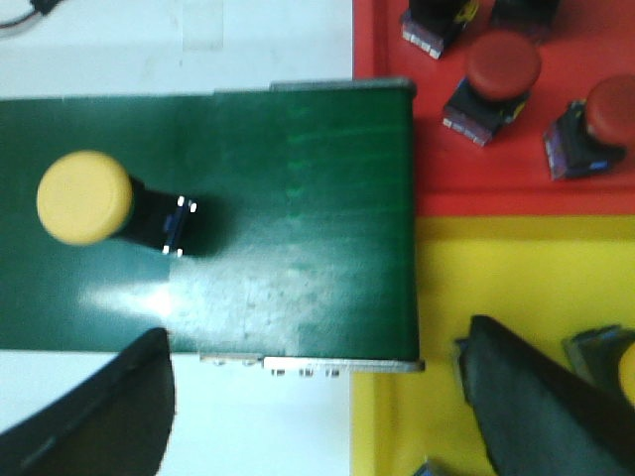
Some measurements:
**What distance is the spot at pixel <52, 175> from the camera at?
A: 33.4 centimetres B: 19.9 centimetres**
B

**Say the depth of the spot at pixel <373, 266>.
A: 38.5 centimetres B: 59.4 centimetres C: 25.0 centimetres**
C

**Say the depth of the spot at pixel <206, 180>.
A: 3.3 centimetres B: 6.6 centimetres C: 26.6 centimetres D: 13.2 centimetres**
C

**What's the distance from my viewpoint to the spot at pixel <617, 193>?
A: 27.7 centimetres B: 11.0 centimetres C: 43.9 centimetres D: 17.4 centimetres**
A

**camera to the spot at pixel <364, 169> distance pls
A: 25.8 centimetres B: 17.5 centimetres**
A

**Measure the spot at pixel <364, 169> to the spot at pixel <373, 266>, straight line.
A: 5.2 centimetres B: 3.0 centimetres**
A

**What's the distance between the spot at pixel <206, 180> and the spot at pixel <376, 81>?
A: 5.6 centimetres B: 10.6 centimetres**
B

